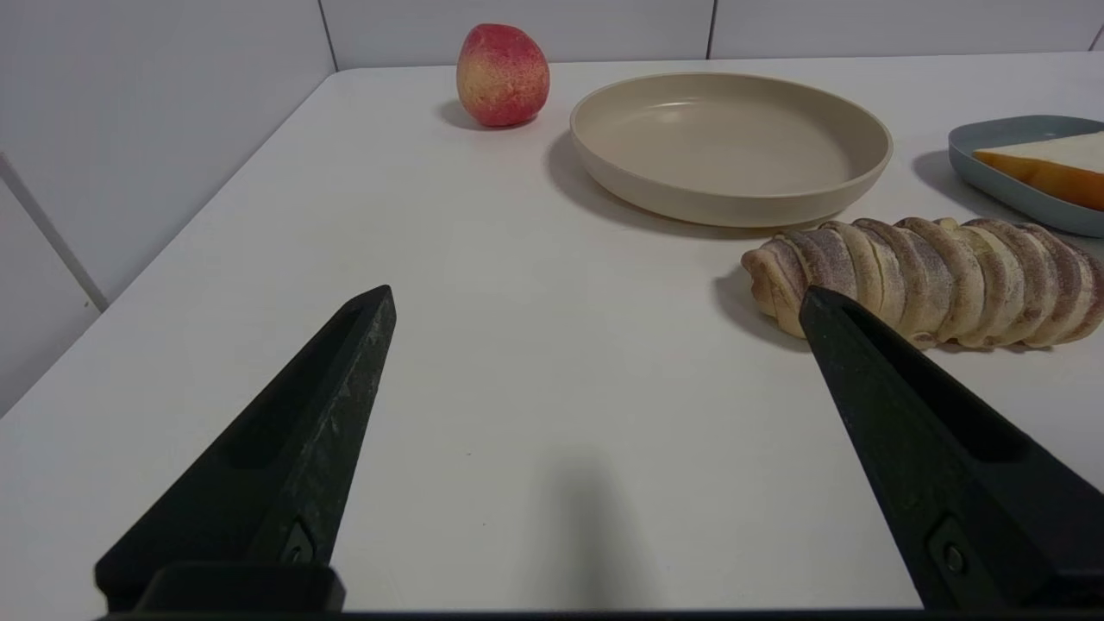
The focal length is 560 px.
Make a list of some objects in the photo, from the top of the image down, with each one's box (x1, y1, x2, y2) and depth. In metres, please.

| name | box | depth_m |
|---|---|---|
| red peach | [456, 23, 549, 127] | 0.424 |
| beige round plate | [571, 73, 892, 227] | 0.406 |
| blue gray plate | [949, 116, 1104, 238] | 0.309 |
| brown striped bread | [742, 218, 1104, 348] | 0.234 |

